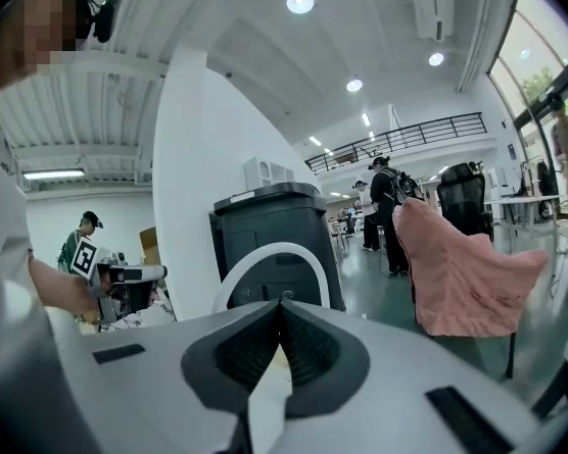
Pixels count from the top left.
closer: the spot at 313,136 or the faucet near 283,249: faucet near 283,249
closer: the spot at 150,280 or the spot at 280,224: spot at 150,280
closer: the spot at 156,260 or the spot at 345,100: spot at 156,260
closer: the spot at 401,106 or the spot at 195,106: spot at 195,106
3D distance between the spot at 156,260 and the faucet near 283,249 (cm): 178
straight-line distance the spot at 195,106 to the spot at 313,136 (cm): 595
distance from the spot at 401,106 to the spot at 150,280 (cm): 683
